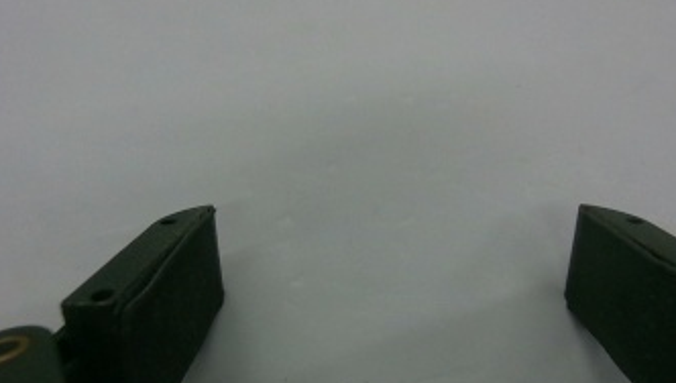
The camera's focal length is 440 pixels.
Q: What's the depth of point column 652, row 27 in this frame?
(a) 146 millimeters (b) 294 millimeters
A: (a)
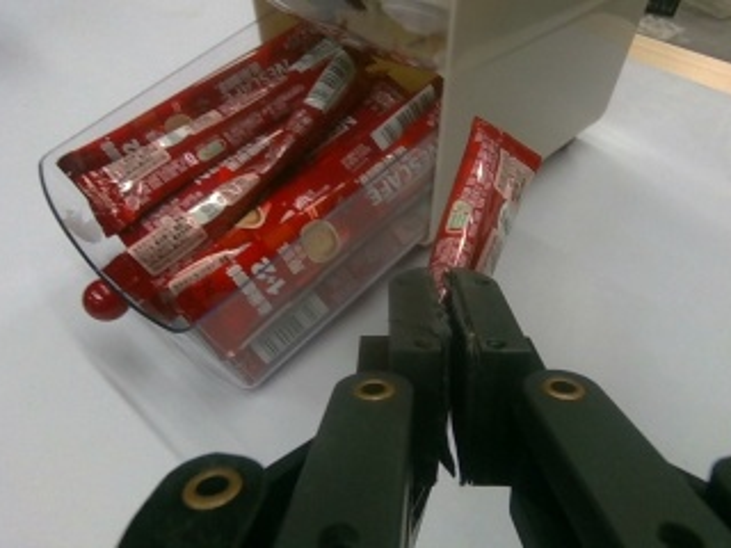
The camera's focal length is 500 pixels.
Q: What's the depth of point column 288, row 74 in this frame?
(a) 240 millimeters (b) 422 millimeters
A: (a)
